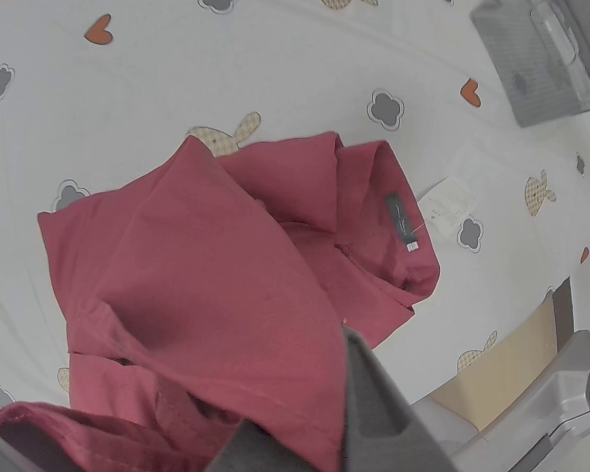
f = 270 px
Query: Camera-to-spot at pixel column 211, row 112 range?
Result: around 9.7 in
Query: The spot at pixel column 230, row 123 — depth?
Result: around 9.9 in
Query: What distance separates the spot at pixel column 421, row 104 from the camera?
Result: around 11.1 in
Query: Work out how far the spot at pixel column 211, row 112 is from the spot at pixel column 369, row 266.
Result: around 8.5 in
